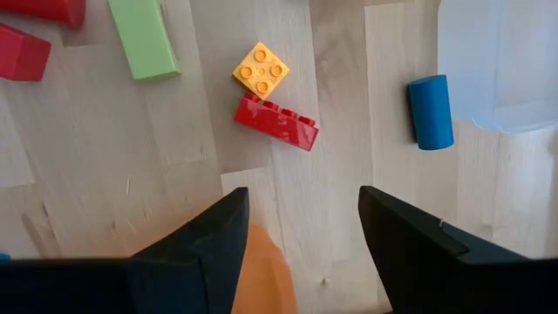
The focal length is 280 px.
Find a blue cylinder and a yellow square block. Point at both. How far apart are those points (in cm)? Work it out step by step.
Blue cylinder: pixel (432, 111), depth: about 24.1 cm
Yellow square block: pixel (261, 71), depth: about 21.5 cm
Difference in the image plane: about 14.7 cm
Depth difference = 24.1 - 21.5 = 2.6 cm
Total distance = sqrt(difference in the image plane^2 + depth difference^2) = sqrt(14.7^2 + 2.6^2) = 14.9 cm
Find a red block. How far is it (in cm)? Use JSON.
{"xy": [275, 122], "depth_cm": 21.4}
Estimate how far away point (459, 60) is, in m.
0.262
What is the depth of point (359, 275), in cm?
29.5
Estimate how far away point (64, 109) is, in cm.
21.3
